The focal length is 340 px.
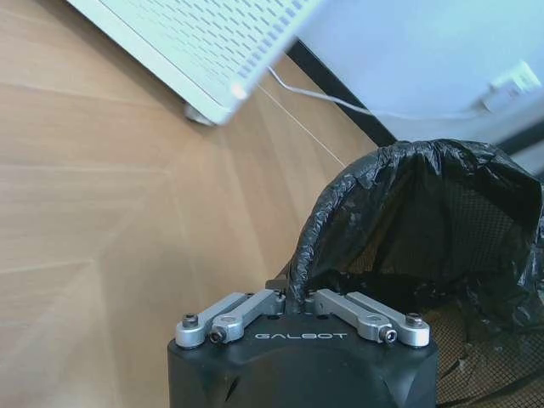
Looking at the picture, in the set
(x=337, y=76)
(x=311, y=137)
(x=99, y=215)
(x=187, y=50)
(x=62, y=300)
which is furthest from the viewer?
(x=337, y=76)

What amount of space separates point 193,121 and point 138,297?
363 millimetres

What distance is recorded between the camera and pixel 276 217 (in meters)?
0.70

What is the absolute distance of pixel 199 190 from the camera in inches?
23.94

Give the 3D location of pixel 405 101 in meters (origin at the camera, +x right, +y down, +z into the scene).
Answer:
(0.399, -0.317, 1.002)

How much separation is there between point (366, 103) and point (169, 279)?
82.7cm

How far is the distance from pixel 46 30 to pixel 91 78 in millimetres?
105

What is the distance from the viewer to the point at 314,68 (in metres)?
1.02

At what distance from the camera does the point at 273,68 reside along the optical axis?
944 mm

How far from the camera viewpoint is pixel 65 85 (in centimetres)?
53.7

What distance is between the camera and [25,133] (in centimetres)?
46.8

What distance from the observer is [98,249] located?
1.510ft

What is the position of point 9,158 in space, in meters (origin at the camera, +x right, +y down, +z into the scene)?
(-0.351, -0.064, 0.442)

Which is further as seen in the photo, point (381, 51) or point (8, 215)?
point (381, 51)

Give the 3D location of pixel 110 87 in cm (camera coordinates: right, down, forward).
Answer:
(-28.6, -21.0, 58.7)

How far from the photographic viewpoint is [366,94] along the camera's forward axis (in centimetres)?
102.5

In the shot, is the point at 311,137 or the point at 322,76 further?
the point at 322,76

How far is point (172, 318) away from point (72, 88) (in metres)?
0.40

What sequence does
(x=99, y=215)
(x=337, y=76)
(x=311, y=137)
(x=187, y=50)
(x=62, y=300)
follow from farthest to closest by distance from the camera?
(x=337, y=76) → (x=311, y=137) → (x=187, y=50) → (x=99, y=215) → (x=62, y=300)

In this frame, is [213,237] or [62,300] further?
[213,237]

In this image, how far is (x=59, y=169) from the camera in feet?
1.56

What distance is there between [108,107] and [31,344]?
1.244 ft

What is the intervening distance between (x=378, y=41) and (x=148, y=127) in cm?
68.1
